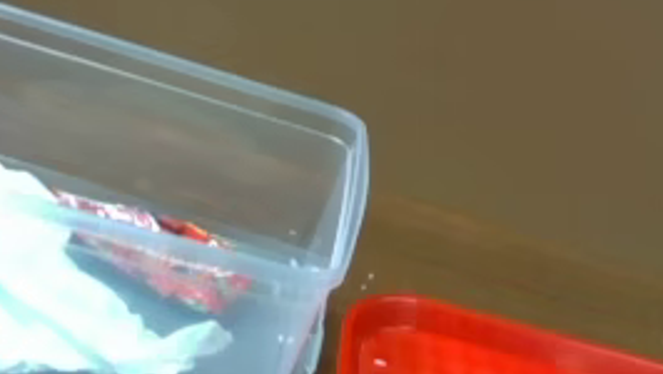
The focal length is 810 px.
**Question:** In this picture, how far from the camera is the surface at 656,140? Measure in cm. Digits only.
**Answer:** 59.8

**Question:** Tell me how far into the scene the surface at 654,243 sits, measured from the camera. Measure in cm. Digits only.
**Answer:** 63.2

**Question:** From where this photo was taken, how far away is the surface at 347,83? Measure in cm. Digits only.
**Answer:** 60.4

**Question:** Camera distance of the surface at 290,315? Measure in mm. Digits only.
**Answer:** 310

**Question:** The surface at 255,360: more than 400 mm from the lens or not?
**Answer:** nope

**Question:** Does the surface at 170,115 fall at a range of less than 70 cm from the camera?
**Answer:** yep

